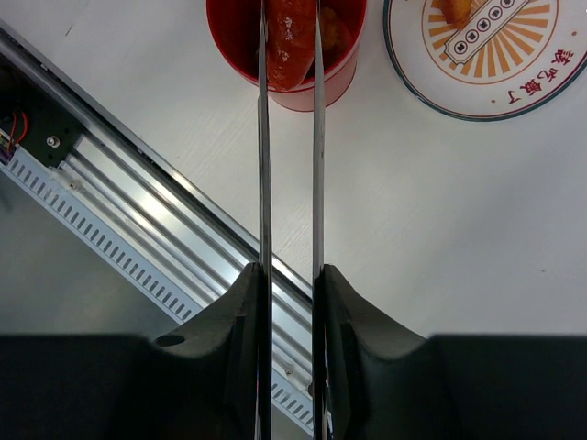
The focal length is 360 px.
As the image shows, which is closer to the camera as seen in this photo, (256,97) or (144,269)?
(256,97)

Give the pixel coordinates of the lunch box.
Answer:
[341,78]

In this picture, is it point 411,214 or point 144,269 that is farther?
point 144,269

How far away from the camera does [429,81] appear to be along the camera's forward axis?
1.182 ft

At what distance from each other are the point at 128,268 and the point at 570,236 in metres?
0.513

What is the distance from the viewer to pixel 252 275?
0.409 ft

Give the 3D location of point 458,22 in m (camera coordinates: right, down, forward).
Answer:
(0.151, -0.189, 0.332)

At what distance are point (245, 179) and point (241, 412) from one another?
1.193 feet

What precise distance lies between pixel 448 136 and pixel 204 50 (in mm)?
279

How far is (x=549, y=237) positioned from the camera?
0.383m

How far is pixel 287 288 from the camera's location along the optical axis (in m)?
0.433

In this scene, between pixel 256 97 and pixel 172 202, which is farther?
pixel 172 202

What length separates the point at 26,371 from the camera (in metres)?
0.032

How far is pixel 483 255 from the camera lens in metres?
0.395

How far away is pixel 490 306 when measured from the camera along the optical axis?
406mm

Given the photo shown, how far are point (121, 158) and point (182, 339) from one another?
412 millimetres

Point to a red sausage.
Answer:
(291, 41)

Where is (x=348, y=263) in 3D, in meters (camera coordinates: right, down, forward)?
(0.060, 0.046, 0.416)

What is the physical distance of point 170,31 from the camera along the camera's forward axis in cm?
39.0

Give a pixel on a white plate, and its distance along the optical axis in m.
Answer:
(541, 87), 0.342 m
